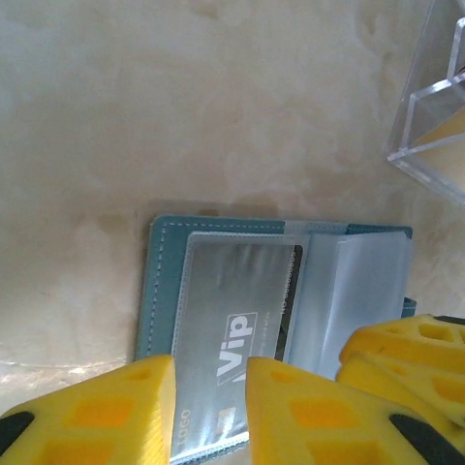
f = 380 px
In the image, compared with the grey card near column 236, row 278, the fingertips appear lower.
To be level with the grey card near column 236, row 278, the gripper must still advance 5.3 cm.
